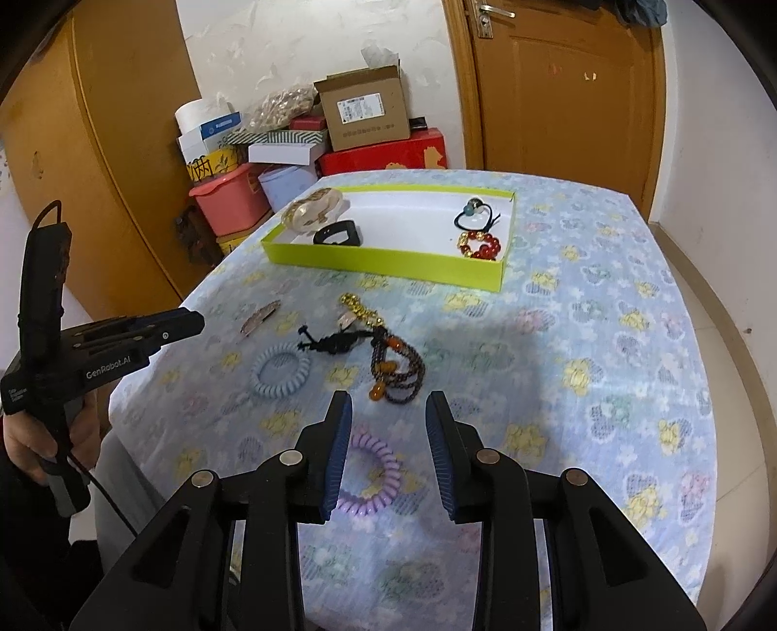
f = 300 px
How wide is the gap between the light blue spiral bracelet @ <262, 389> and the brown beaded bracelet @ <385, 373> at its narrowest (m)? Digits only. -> 0.051
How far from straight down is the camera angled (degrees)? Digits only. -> 46
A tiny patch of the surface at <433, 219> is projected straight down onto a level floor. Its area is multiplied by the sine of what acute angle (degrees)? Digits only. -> 89
